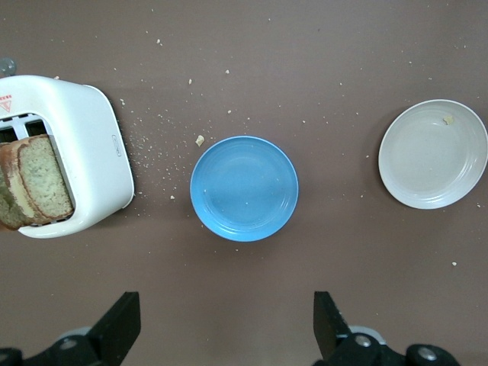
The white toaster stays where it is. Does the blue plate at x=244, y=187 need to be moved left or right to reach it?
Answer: left
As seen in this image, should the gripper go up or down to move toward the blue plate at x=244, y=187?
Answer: up
